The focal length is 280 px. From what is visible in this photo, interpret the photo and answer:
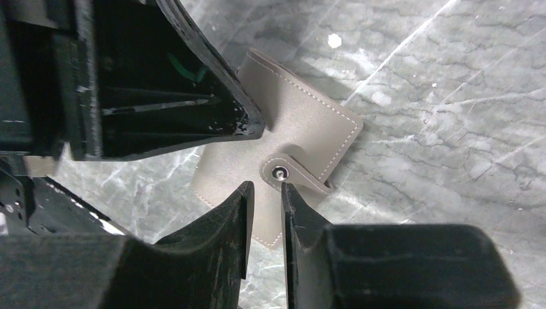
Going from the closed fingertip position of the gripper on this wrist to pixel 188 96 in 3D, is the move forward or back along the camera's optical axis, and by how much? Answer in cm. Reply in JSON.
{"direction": "back", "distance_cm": 2.9}

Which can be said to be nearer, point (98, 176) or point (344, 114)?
point (344, 114)

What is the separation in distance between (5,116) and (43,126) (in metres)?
0.011

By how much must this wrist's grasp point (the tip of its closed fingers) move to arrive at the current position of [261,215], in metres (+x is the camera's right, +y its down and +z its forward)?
(-0.005, 0.021, 0.030)

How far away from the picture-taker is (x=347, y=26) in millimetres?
145

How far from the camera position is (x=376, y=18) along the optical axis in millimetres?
139

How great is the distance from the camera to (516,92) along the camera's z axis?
0.417ft

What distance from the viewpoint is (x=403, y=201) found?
162 mm

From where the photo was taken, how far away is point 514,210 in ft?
0.465

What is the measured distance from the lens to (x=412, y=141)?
150mm

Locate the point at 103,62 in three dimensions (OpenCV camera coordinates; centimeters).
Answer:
(-6.0, -3.1, 9.5)

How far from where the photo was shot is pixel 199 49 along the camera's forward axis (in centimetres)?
10.5

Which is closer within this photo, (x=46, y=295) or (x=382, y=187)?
(x=46, y=295)

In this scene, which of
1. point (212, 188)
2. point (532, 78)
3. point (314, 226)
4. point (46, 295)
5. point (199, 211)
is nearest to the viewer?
point (46, 295)

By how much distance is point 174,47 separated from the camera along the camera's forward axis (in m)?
0.106

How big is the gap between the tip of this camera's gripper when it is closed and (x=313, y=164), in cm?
3.1

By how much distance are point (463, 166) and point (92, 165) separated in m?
0.294

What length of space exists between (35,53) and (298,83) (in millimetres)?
107

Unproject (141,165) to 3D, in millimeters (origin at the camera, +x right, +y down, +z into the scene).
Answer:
(-116, 10, 235)

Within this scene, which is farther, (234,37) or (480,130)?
(234,37)

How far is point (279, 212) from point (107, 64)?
4.69 inches

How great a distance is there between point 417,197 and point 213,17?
16.2cm

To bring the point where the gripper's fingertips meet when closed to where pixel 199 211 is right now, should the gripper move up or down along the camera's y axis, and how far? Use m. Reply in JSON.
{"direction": "down", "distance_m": 0.028}

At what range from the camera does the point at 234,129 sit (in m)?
0.143

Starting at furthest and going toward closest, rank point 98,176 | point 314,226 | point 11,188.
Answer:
point 11,188
point 98,176
point 314,226

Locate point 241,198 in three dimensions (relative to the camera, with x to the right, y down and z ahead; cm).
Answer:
(-1.5, 1.9, 11.8)
